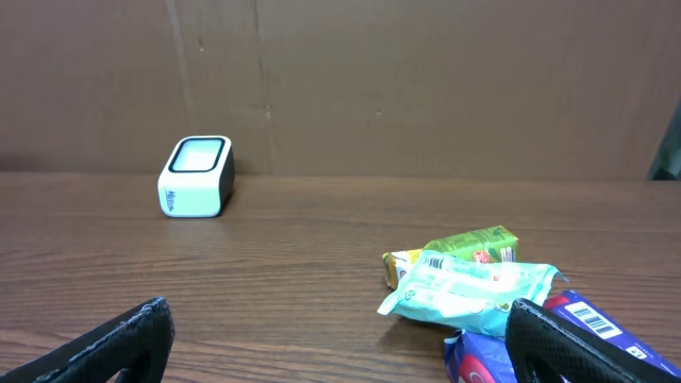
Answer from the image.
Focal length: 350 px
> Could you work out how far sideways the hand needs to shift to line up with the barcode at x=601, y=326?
Estimate: 192 mm right.
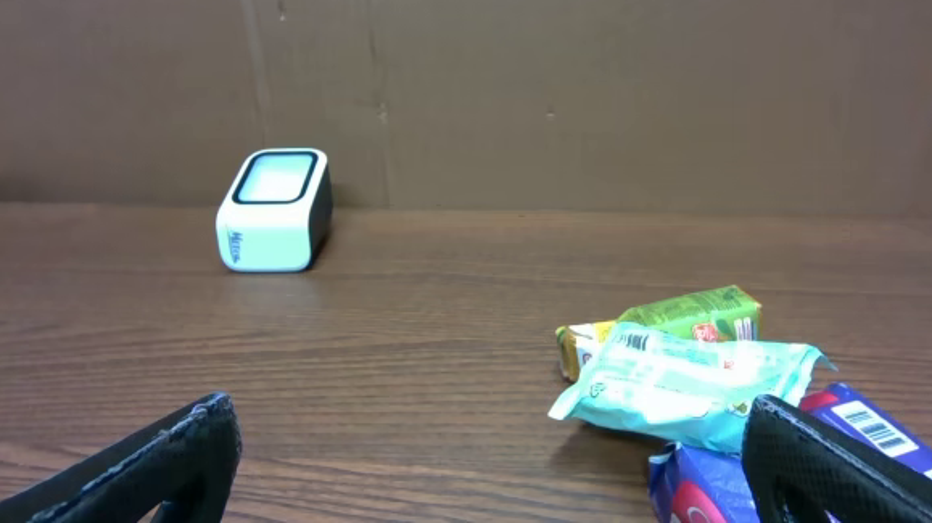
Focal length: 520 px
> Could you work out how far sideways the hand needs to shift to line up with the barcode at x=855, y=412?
Estimate: 187 mm right.
